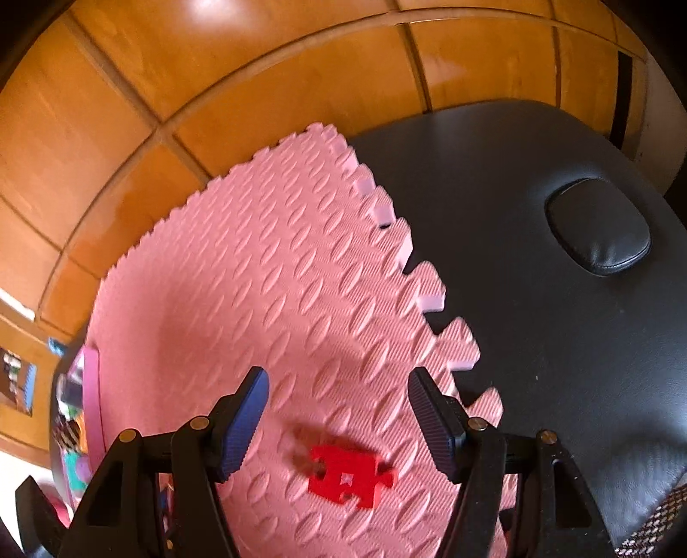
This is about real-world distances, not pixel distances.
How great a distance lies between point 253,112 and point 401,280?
0.333 meters

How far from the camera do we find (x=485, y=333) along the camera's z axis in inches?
6.22

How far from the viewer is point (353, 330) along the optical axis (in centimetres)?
16.7

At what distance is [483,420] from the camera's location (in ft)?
0.239

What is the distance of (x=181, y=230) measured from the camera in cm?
32.7

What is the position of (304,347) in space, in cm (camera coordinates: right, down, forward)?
(-2.3, 3.2, 17.4)

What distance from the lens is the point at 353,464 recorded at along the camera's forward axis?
4.49 inches

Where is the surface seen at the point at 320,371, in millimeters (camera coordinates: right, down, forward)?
(-11, 45, 162)

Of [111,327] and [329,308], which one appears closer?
[329,308]

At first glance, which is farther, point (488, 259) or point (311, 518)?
point (488, 259)

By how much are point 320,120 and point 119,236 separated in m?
0.433

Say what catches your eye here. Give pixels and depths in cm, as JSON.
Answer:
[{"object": "pink foam mat", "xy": [258, 279], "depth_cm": 21.9}]

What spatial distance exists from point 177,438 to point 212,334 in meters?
0.160

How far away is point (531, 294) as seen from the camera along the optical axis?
0.158 metres

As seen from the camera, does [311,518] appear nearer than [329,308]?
Yes

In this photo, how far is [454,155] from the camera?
0.809 ft

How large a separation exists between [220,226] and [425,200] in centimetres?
23.1

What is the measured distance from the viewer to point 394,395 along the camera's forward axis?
139mm
